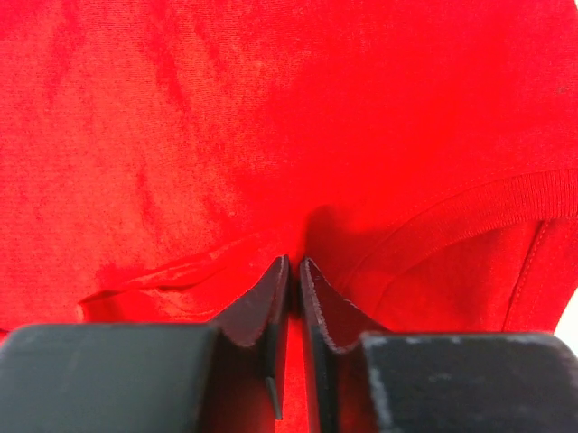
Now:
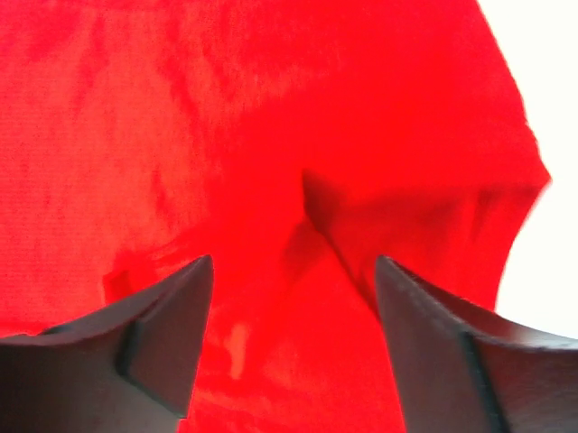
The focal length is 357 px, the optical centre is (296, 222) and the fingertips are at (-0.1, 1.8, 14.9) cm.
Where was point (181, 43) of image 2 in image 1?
[169, 19]
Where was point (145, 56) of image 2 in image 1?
[127, 33]
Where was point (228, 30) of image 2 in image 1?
[226, 4]
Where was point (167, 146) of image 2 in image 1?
[154, 145]
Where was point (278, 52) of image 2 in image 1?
[287, 32]
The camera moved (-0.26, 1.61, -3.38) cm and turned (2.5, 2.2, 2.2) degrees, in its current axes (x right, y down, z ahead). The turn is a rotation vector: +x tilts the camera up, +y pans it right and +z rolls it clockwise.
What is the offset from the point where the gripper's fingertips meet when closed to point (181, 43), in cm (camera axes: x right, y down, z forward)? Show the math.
Same point in image 1: (169, 19)
Lens distortion: small
With the camera's turn undone = (169, 19) rotated by (-2.5, -2.2, -2.2) degrees = (149, 42)
Parallax in x = 149 − 181 = -32 px
Pixels from centre = 149 − 296 = -147 px
Depth = (focal length × move right − pixels from centre × move ahead) ÷ parallax = (357 × (-0.26) − (-147) × (-3.38)) ÷ (-32) = (-92.82 − 496.86) ÷ (-32) = -589.68 ÷ (-32) = 18.4 cm
Right of the camera = (x − centre x) × depth ÷ focal length = (181 − 296) × 18.4 ÷ 357 = -5.9 cm
Down from the camera = (y − centre y) × depth ÷ focal length = (43 − 222) × 18.4 ÷ 357 = -9.2 cm
Offset = (right, down, depth) − fingertips = (-5.9, -9.2, 18.4) − (-0.1, 1.8, 14.9) = (-5.8, -11.0, 3.5) cm
Between the fingers? no
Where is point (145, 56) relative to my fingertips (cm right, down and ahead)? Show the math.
Same point in image 1: (127, 33)
Lens distortion: small
With the camera's turn undone = (127, 33) rotated by (-2.5, -2.2, -2.2) degrees = (107, 56)
Parallax in x = 107 − 145 = -38 px
Pixels from centre = 107 − 296 = -189 px
Depth = (focal length × move right − pixels from centre × move ahead) ÷ parallax = (357 × (-0.26) − (-189) × (-3.38)) ÷ (-38) = (-92.82 − 638.82) ÷ (-38) = -731.64 ÷ (-38) = 19.3 cm
Right of the camera ≈ -8.3 cm
Down from the camera ≈ -9.1 cm
Offset = (right, down, depth) − fingertips = (-8.3, -9.1, 19.3) − (-0.1, 1.8, 14.9) = (-8.2, -10.9, 4.4) cm
Between the fingers? no
